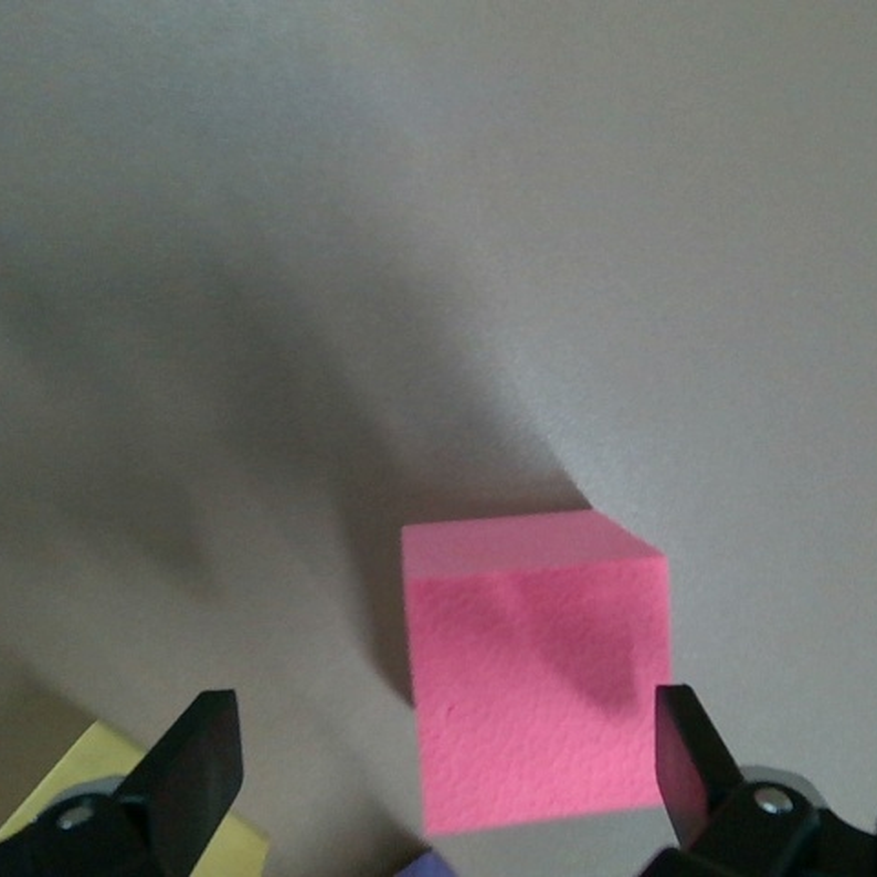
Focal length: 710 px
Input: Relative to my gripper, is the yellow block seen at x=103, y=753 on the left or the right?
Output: left
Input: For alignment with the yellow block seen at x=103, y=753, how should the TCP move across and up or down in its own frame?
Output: left: 4.0 in; down: 1.3 in
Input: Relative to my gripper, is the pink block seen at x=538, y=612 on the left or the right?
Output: right
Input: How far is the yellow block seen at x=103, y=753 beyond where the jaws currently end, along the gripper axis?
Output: 1.3 in
